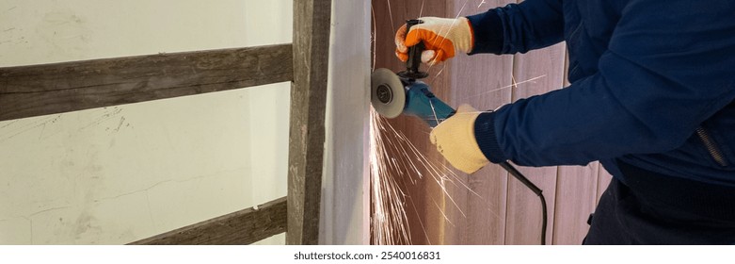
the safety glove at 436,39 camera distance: 2191 millimeters
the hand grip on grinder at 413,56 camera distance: 2144 millimeters
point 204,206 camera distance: 2697 millimeters
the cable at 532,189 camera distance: 2232 millimeters
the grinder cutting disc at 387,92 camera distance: 2195 millimeters
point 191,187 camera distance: 2653 millimeters
